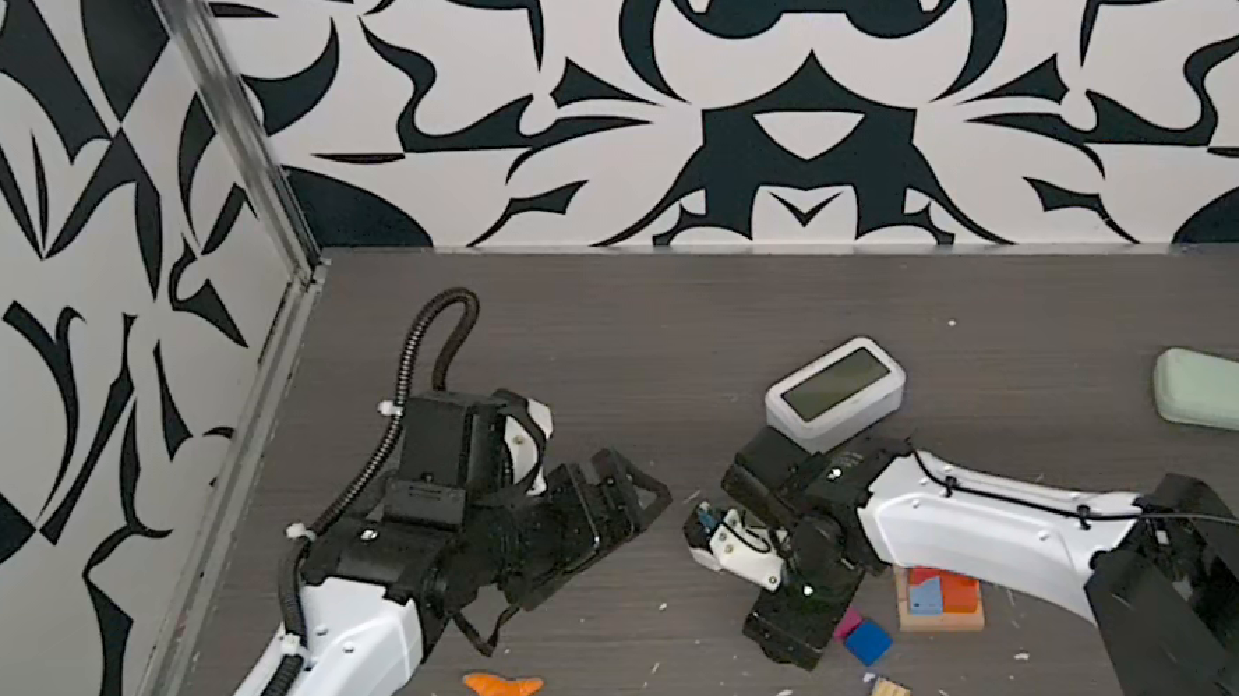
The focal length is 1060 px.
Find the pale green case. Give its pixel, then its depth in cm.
(1217, 388), 108.3 cm
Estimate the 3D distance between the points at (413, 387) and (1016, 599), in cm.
57.7
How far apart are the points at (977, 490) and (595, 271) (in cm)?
75.0
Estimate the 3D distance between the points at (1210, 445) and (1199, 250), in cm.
30.8
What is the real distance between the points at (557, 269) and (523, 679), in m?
0.53
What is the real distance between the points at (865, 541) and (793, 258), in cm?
60.4
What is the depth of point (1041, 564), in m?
0.58
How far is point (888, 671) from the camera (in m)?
0.92
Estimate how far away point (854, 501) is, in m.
0.68
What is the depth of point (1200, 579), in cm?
59.0
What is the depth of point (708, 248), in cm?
127.0
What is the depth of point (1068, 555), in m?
0.56
